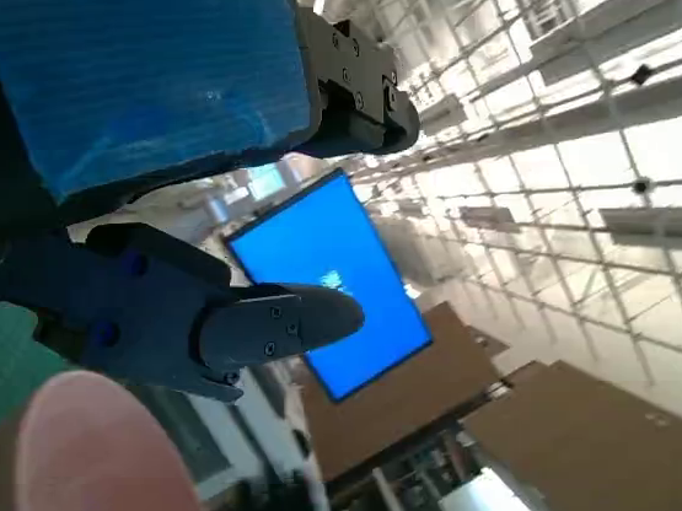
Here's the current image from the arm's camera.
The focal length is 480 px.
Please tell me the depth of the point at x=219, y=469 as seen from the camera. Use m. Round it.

1.3 meters

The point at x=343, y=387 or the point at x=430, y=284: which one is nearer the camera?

The point at x=343, y=387

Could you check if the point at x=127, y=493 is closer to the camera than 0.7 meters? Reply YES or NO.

YES

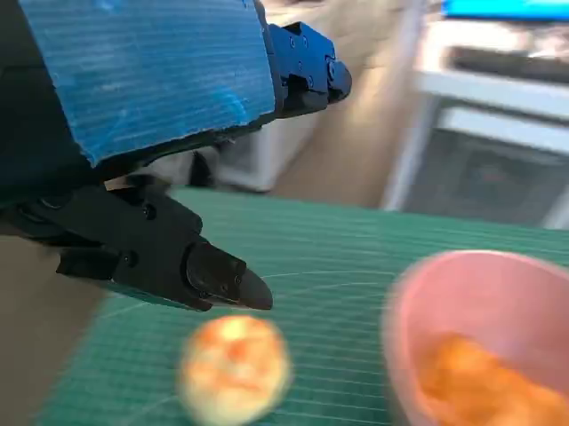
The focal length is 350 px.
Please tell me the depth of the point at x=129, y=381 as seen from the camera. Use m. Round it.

0.3 meters

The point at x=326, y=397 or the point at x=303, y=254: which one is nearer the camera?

The point at x=326, y=397

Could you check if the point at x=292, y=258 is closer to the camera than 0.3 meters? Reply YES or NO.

NO

